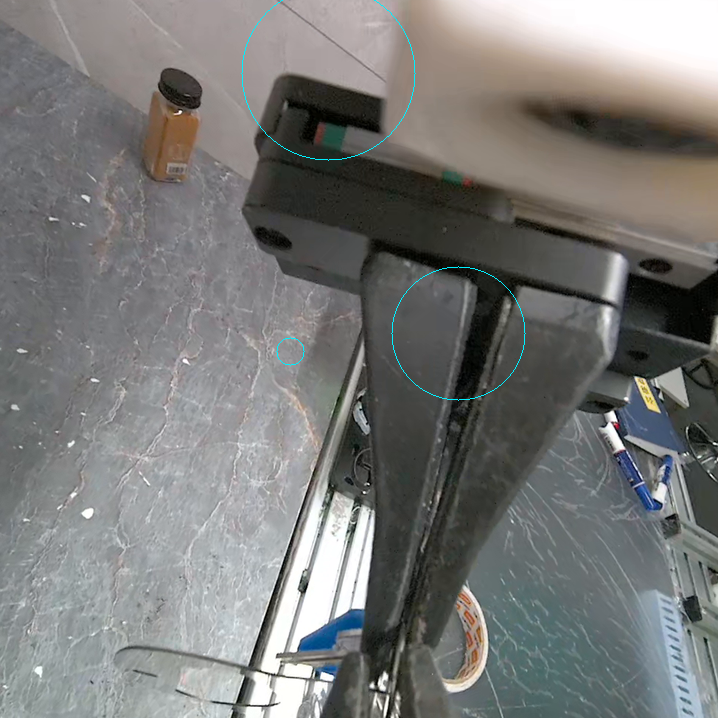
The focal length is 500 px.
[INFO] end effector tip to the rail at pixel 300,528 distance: 363 millimeters.
